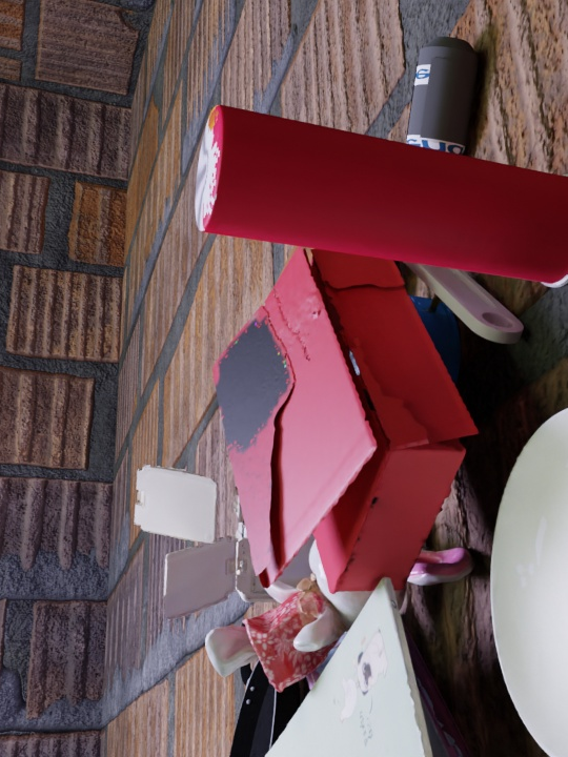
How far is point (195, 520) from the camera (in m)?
0.834
